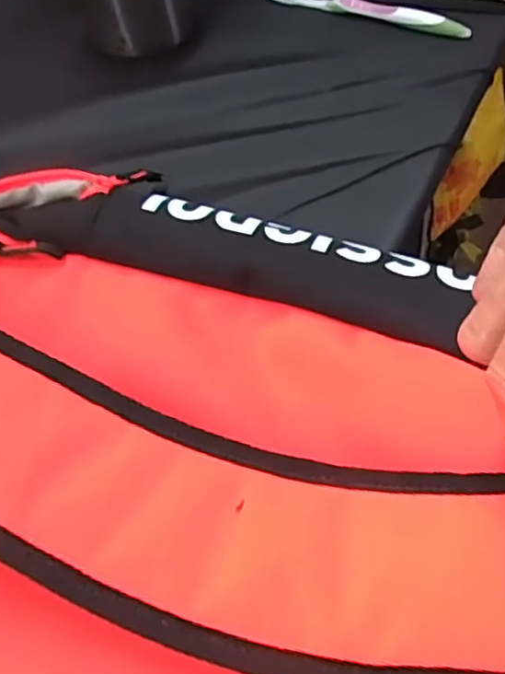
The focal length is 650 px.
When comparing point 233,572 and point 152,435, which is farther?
point 152,435

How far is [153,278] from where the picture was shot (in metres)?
0.369

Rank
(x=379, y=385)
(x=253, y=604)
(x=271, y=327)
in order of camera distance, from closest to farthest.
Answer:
(x=253, y=604)
(x=379, y=385)
(x=271, y=327)

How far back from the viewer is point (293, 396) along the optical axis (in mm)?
323

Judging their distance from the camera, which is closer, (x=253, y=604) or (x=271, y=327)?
(x=253, y=604)

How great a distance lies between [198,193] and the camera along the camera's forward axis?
1.450 feet

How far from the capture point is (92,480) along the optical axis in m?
0.273

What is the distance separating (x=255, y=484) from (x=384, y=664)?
3.12 inches

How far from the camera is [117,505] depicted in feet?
0.878

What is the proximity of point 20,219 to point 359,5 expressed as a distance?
33.0 centimetres

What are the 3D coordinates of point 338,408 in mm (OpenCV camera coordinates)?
(42, 34, 314)

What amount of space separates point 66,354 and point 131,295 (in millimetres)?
48

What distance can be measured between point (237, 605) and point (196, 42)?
0.458 m

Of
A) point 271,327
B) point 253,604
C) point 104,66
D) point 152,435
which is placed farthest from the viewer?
point 104,66

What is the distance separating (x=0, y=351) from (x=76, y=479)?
7.2 centimetres

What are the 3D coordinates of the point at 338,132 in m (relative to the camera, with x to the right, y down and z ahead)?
(0.062, -0.146, 0.455)

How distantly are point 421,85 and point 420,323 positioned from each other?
9.30 inches

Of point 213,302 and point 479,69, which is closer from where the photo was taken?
point 213,302

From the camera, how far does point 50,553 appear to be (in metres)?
0.258

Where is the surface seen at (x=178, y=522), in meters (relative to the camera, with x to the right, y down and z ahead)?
(-0.029, 0.072, 0.264)

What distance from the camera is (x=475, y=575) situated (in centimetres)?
23.7

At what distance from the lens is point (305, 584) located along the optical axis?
247mm

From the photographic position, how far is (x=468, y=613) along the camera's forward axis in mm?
232
